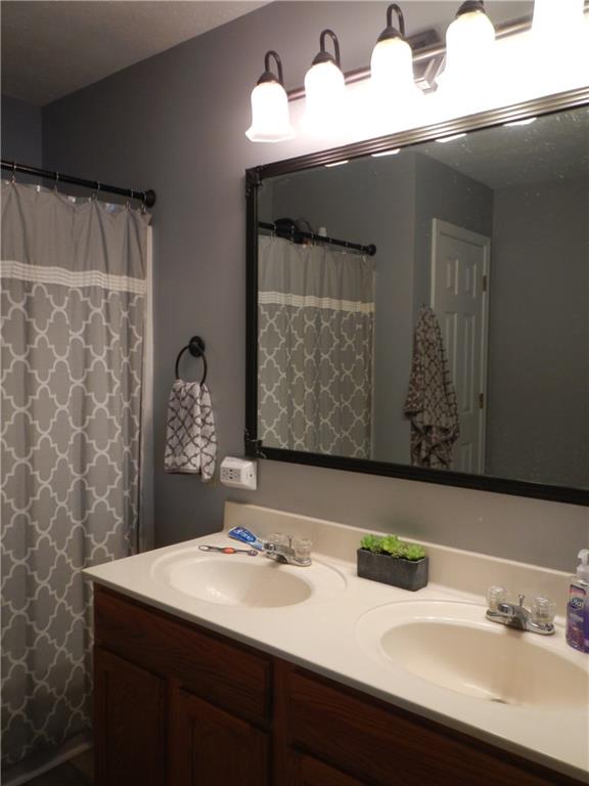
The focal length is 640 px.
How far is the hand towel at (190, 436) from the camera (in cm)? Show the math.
Opposite edges: (195, 381), (190, 474)
Actual size ≈ 32.7 cm
Size in pixels = √((195 − 190)² + (474 − 381)²) = 93 px
Distance from the camera = focal length × actual size / size in pixels = 640 × 32.7 / 93 = 225.0 cm
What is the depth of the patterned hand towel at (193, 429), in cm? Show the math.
Opposite edges: (194, 381), (189, 474)
Actual size ≈ 32.7 cm
Size in pixels = √((194 − 189)² + (474 − 381)²) = 93 px
Distance from the camera = focal length × actual size / size in pixels = 640 × 32.7 / 93 = 225.0 cm
